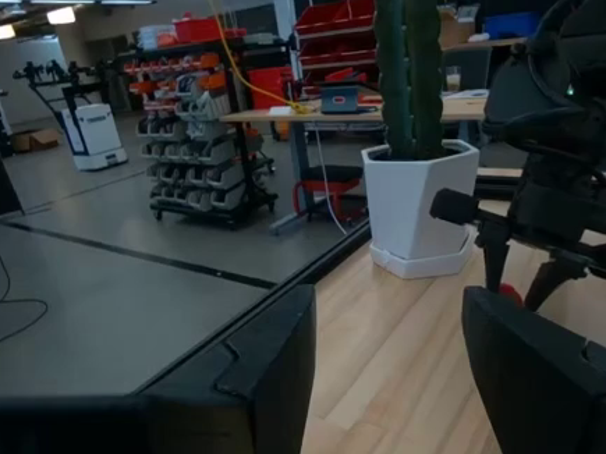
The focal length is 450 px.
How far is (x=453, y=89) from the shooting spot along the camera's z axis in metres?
2.665

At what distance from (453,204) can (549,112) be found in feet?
0.361

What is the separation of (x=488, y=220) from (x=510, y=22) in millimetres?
3718

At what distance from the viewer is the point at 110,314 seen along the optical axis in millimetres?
2463

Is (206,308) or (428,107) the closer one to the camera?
(428,107)

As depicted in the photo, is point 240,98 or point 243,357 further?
point 240,98

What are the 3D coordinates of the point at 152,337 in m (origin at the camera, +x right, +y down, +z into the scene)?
(-0.695, 0.518, 2.175)

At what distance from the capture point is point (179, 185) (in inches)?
141.04

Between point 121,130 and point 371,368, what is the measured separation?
21.812 feet

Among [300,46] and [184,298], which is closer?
[184,298]

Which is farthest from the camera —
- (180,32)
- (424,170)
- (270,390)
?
(180,32)

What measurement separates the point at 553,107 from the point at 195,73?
304.5 centimetres

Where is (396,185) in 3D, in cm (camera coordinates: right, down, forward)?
(10.4, -4.5, 49.1)

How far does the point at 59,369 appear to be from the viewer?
6.733ft

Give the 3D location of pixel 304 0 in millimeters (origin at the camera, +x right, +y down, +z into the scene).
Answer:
(25, -2441, 4898)

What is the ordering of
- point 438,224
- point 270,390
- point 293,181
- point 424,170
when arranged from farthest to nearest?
point 293,181
point 438,224
point 424,170
point 270,390

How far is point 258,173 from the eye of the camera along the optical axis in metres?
3.603

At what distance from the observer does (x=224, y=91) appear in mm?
3143

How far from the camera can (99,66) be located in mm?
5946

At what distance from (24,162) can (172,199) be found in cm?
347.5

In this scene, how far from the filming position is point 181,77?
3102mm

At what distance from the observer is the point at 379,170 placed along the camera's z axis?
1.628ft

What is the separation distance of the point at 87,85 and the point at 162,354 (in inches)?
196.96
